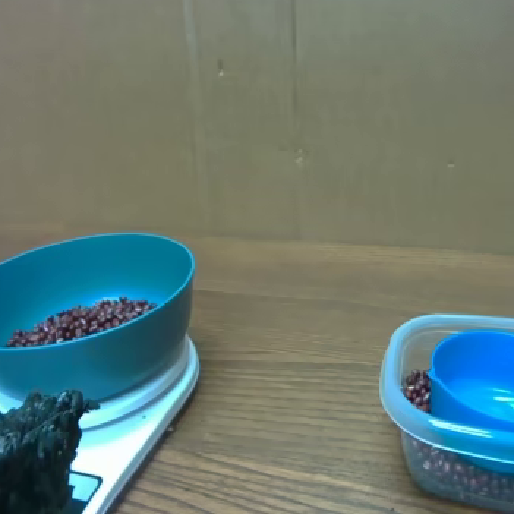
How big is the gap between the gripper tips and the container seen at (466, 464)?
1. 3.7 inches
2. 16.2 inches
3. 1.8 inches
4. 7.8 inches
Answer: 4. 7.8 inches
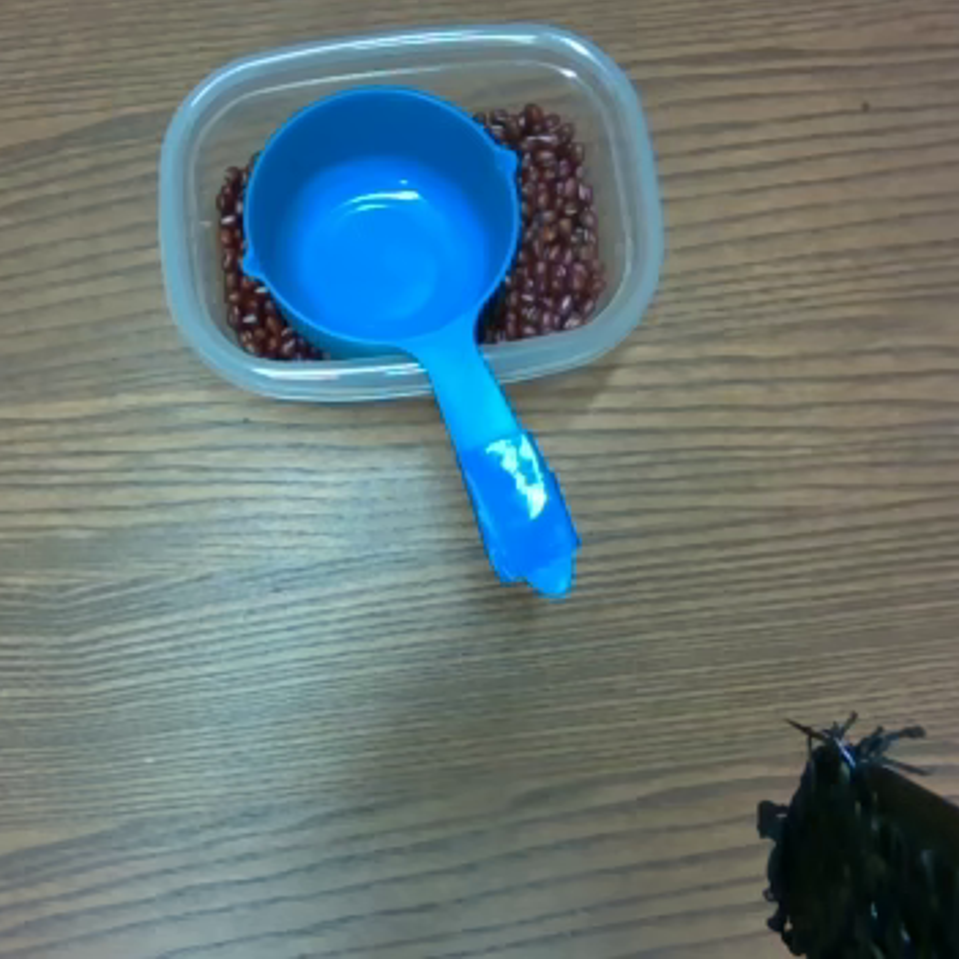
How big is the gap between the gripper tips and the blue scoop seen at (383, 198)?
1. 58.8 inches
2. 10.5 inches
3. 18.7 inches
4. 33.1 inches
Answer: 2. 10.5 inches
